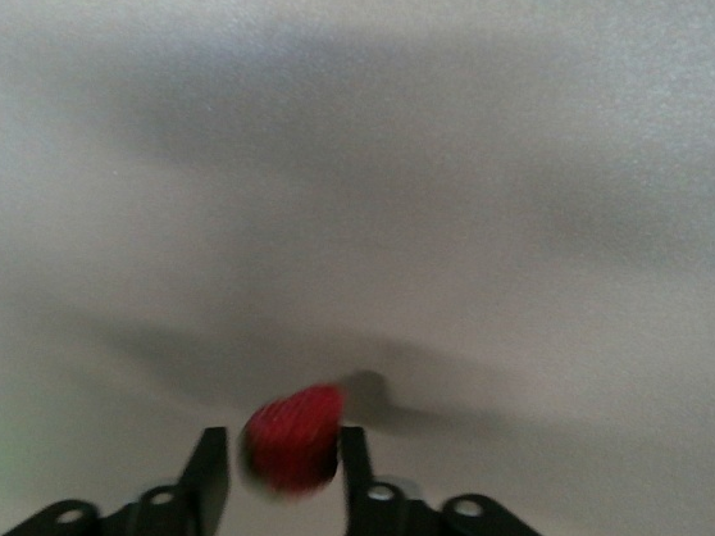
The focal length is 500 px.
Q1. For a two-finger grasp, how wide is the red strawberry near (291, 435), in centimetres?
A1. around 2.7cm

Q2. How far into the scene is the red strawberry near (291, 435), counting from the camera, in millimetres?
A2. around 143mm

